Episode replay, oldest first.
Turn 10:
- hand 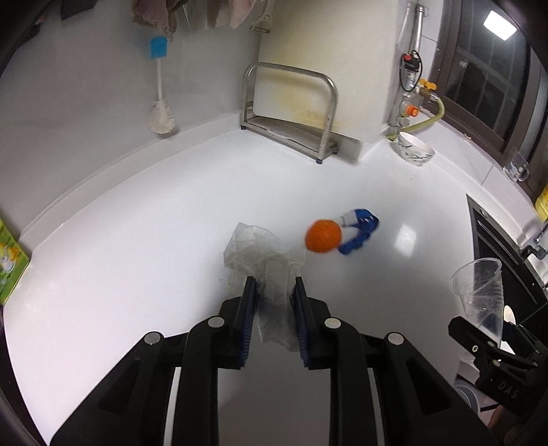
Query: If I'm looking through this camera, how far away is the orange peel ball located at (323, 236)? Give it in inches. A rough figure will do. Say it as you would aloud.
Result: Nine inches
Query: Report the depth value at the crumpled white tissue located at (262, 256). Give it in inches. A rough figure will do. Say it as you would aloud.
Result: Five inches
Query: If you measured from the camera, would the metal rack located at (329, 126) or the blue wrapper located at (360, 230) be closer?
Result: The blue wrapper
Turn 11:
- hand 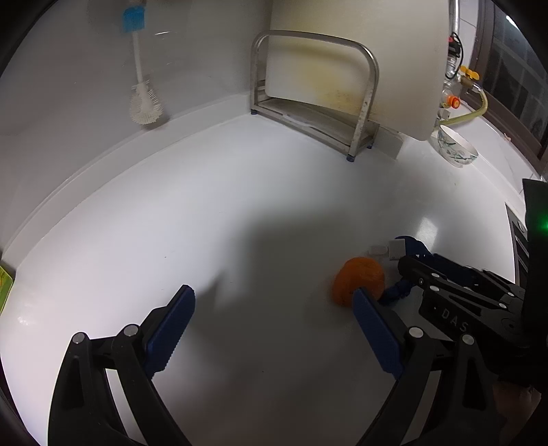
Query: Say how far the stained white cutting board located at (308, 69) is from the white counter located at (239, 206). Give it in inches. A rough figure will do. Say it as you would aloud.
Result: Nine inches
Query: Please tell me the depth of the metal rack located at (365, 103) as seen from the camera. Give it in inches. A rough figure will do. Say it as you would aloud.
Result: Eight inches
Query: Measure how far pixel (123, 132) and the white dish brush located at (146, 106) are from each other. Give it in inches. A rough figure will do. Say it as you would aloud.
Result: Two inches
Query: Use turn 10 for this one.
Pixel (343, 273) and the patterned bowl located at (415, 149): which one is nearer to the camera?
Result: Pixel (343, 273)
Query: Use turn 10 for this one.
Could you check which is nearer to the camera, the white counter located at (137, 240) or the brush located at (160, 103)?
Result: The white counter
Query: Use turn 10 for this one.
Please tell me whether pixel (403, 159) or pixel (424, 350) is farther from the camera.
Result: Pixel (403, 159)
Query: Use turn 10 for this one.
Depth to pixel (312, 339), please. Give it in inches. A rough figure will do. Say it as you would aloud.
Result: Three inches
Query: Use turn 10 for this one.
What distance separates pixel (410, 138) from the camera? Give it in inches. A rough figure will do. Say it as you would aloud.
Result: Nineteen inches
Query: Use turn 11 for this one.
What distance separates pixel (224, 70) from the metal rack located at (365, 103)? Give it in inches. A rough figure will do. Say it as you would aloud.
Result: Nine inches
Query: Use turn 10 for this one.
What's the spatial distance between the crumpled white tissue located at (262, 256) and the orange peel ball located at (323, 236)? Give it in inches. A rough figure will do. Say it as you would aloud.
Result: Five inches
